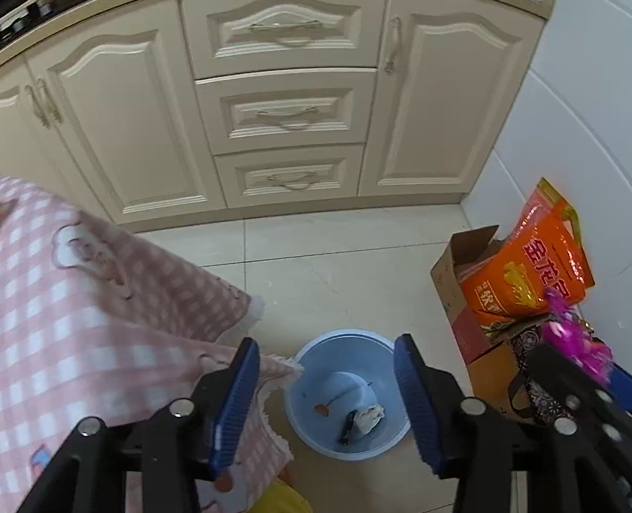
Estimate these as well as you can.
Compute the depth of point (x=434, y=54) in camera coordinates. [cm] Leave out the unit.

60.5

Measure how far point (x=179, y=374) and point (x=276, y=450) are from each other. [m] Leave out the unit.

0.213

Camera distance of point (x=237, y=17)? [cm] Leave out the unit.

49.9

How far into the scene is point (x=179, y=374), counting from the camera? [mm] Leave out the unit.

168

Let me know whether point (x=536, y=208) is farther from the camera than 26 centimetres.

Yes

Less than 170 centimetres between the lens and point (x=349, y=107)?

Yes

